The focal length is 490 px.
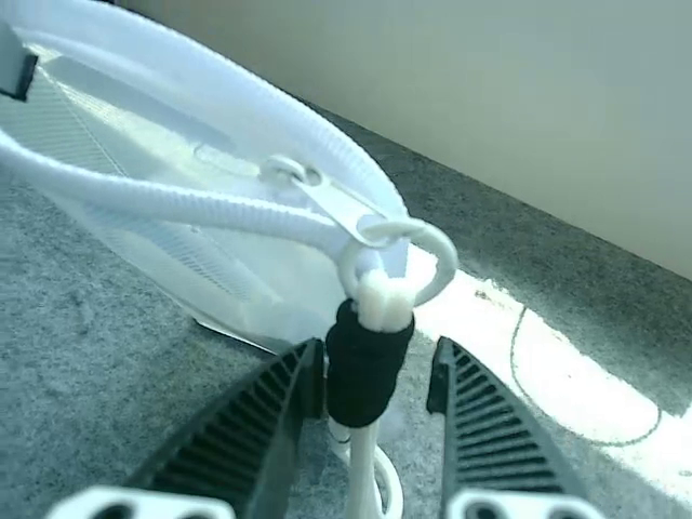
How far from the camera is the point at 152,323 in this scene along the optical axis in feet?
0.966

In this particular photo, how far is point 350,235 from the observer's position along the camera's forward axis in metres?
0.098

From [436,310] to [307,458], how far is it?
0.133 metres

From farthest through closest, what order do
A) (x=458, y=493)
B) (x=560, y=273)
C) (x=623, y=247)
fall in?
(x=623, y=247), (x=560, y=273), (x=458, y=493)

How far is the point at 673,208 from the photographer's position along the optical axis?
1.223 ft

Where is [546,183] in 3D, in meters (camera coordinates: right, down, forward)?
(0.161, -0.066, 0.419)

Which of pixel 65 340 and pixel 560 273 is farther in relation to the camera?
pixel 560 273

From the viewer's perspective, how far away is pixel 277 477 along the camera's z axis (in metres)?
0.093

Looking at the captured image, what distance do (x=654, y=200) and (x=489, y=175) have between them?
0.132m

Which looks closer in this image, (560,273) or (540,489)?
(540,489)

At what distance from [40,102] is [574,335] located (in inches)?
12.63

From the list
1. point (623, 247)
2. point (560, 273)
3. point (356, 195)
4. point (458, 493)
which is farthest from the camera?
point (623, 247)

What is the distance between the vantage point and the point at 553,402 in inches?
11.50

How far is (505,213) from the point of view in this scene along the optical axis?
1.385 feet

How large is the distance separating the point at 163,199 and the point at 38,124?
0.239 ft

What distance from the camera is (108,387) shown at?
0.262 metres

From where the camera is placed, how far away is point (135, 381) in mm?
266

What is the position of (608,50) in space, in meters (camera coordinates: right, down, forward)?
(0.175, -0.147, 0.342)

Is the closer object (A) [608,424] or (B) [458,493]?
(B) [458,493]

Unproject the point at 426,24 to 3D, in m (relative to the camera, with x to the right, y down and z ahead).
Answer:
(0.056, -0.196, 0.407)

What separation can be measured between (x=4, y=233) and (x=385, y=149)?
1.027ft

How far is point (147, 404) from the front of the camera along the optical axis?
257mm

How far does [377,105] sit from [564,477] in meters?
0.437
